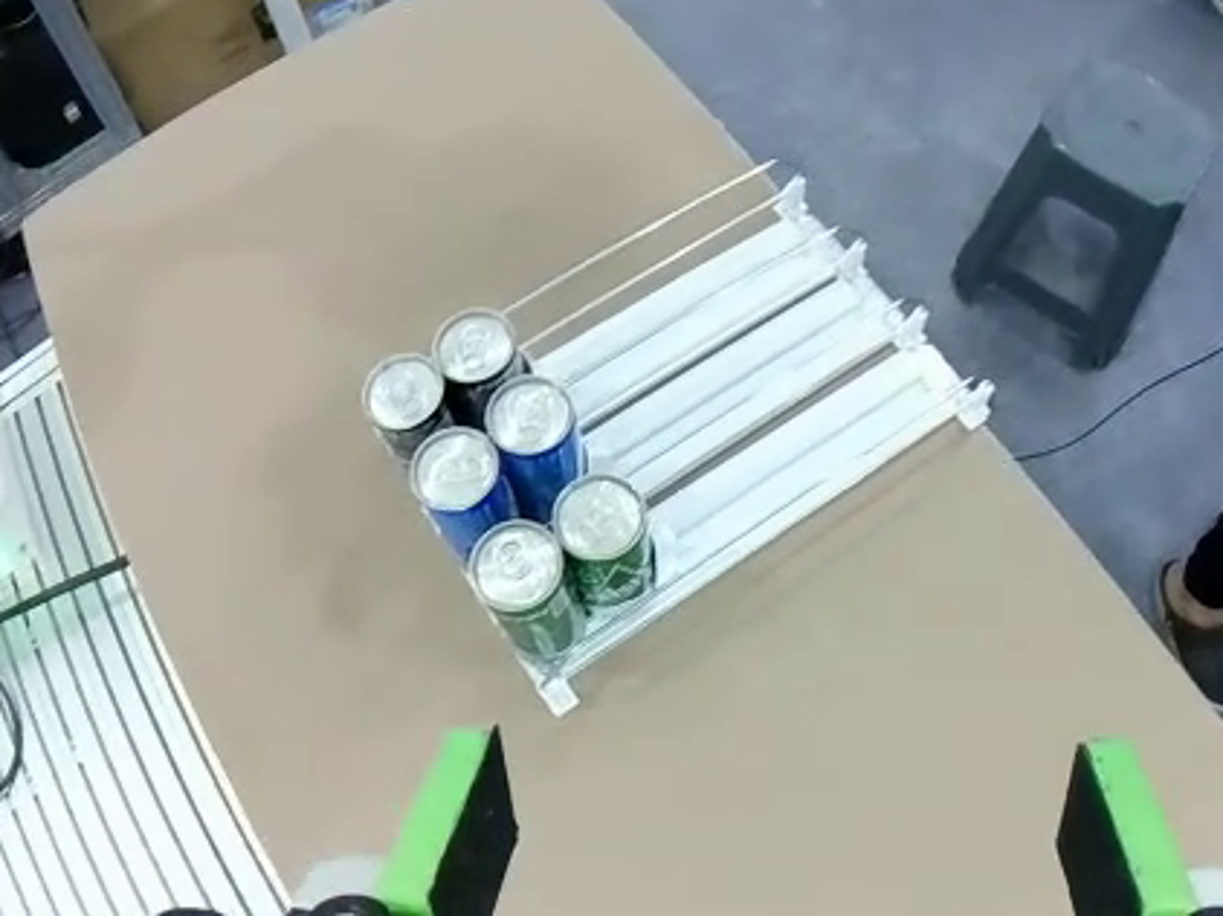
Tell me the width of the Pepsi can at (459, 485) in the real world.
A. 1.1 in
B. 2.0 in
B. 2.0 in
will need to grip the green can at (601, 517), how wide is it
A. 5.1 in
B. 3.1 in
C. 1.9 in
C. 1.9 in
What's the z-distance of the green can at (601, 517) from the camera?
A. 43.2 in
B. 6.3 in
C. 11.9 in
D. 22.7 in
D. 22.7 in
